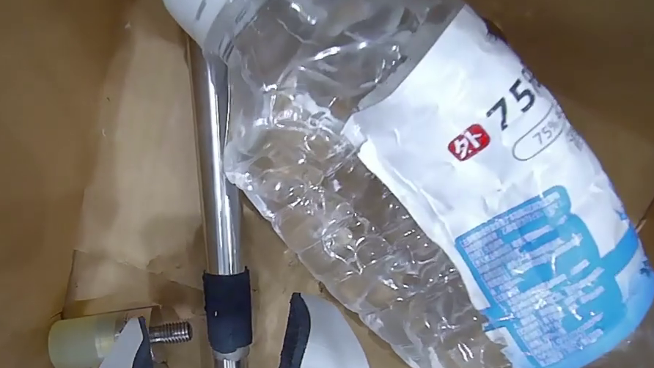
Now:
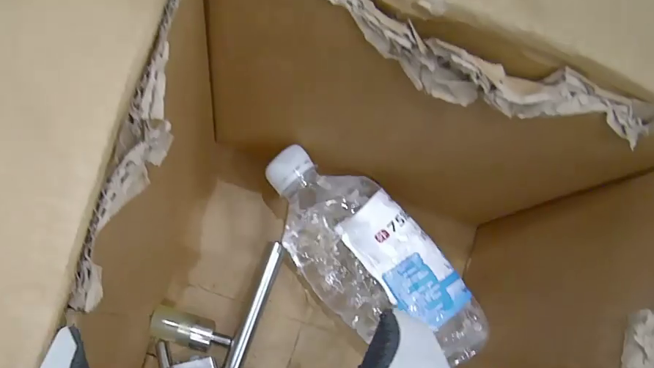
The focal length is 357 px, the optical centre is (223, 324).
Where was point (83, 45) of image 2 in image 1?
out of view
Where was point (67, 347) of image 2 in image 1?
moved
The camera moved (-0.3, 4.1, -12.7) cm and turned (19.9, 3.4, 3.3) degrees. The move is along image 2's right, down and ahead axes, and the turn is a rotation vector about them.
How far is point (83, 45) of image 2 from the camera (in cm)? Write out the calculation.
Match in image 1: out of view, so can't triangulate
Depth by eye: about 12.2 cm
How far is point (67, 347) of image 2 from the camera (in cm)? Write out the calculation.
Match in image 1: it moved, so can't triangulate
Depth by eye: about 10.8 cm
